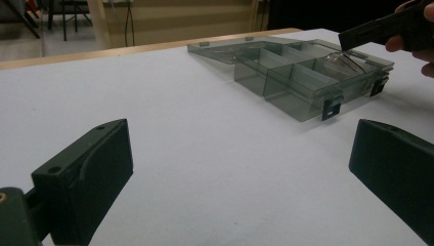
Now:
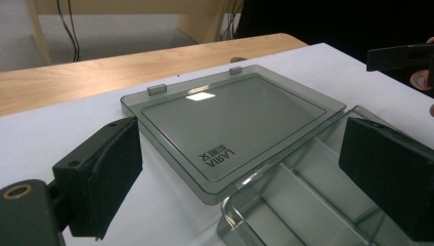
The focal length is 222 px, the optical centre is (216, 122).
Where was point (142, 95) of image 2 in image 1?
[197, 46]
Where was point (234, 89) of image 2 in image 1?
[248, 45]
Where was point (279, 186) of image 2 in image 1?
[262, 58]
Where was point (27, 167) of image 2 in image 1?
[153, 63]
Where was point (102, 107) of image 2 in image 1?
[178, 50]
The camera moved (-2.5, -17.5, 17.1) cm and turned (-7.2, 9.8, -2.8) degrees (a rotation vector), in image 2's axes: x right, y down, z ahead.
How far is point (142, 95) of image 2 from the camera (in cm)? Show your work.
Same point in image 1: (197, 46)
Lens distortion: small
With the camera's turn undone = (197, 46) rotated by (7.2, -9.8, 2.8) degrees = (160, 8)
Parallax in y = 8 - 95 = -87 px
Pixels from centre = 8 - 122 = -114 px
Depth = (focal length × move down - pixels from centre × move ahead) / parallax = (222 × (-17.5) - (-114) × 17.1) / (-87) = (-3885 - (-1949.4)) / (-87) = -1935.6 / (-87) = 22.2 cm
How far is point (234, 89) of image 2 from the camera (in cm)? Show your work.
Same point in image 1: (248, 45)
Lens distortion: small
With the camera's turn undone = (248, 45) rotated by (7.2, -9.8, 2.8) degrees = (215, 14)
Parallax in y = 14 - 89 = -75 px
Pixels from centre = 14 - 122 = -108 px
Depth = (focal length × move down - pixels from centre × move ahead) / parallax = (222 × (-17.5) - (-108) × 17.1) / (-75) = (-3885 - (-1846.8)) / (-75) = -2038.2 / (-75) = 27.2 cm
